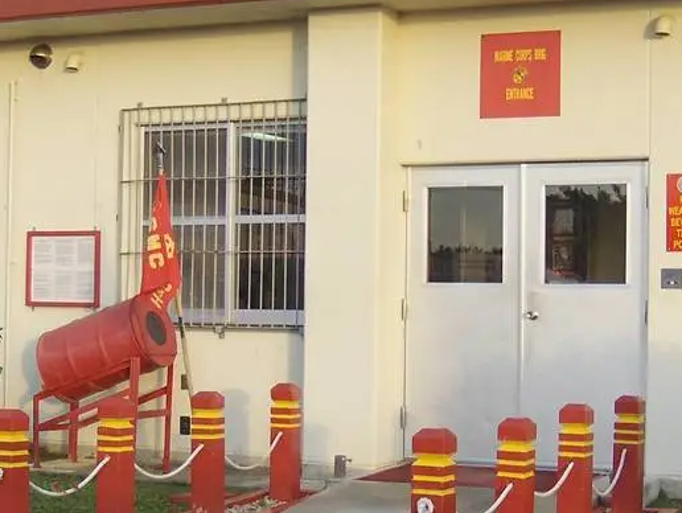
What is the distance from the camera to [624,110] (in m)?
11.6

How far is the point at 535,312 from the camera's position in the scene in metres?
11.8

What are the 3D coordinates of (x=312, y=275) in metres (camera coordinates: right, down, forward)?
(-0.23, 0.15, 12.18)

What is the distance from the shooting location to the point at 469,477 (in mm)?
11578

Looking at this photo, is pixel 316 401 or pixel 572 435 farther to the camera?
pixel 316 401

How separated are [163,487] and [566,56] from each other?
4.62 m

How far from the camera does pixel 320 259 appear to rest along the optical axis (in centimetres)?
1216

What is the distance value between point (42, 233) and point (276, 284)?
241 centimetres

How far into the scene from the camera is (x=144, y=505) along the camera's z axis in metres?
11.1

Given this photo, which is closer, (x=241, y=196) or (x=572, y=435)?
(x=572, y=435)

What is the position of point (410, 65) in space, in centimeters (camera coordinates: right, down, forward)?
(56, -155, 1241)

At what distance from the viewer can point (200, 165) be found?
43.3ft

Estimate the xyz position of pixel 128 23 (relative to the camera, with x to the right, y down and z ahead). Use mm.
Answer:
(-1830, -2011, 13123)

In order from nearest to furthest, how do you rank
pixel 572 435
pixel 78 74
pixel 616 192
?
pixel 572 435, pixel 616 192, pixel 78 74

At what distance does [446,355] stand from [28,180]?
4.38 m

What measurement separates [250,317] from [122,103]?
2.32 meters

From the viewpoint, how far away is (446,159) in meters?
12.2

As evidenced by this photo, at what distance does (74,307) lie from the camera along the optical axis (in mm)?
13607

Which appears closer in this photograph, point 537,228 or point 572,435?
point 572,435

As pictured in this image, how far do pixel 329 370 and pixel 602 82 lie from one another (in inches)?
121

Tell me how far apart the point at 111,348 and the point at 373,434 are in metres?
2.20

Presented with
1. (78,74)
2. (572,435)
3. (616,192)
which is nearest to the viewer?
(572,435)

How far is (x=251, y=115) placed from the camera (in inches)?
510
